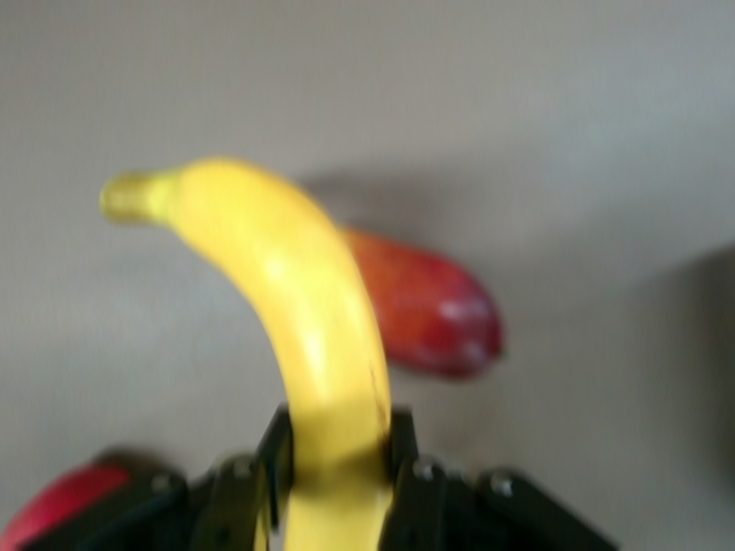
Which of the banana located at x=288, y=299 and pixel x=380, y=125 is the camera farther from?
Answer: pixel x=380, y=125
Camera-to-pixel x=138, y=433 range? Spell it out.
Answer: two hundred ninety-two millimetres
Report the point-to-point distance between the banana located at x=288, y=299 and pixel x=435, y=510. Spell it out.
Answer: seventy-four millimetres
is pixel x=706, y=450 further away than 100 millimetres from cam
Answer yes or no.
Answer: yes
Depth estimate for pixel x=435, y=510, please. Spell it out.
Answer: ninety-four millimetres
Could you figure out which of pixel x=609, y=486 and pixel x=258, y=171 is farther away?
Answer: pixel x=609, y=486
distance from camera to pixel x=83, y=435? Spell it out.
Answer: two hundred ninety-two millimetres
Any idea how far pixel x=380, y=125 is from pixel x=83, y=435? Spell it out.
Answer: two hundred eighty millimetres
